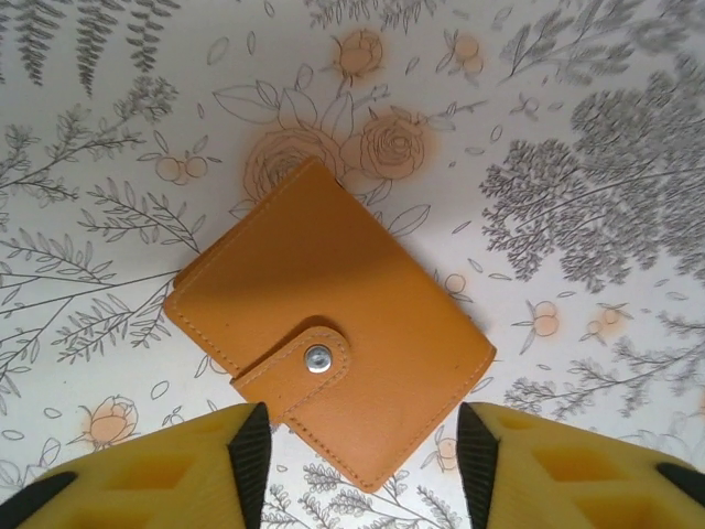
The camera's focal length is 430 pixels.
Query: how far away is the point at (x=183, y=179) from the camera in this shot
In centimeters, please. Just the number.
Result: 17
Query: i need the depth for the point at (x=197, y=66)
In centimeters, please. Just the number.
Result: 17
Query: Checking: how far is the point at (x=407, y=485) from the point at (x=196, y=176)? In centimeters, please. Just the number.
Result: 15
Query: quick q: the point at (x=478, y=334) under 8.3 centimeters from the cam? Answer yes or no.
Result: no
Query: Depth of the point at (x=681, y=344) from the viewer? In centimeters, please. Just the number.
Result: 19
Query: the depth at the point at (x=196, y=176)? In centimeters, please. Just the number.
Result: 17
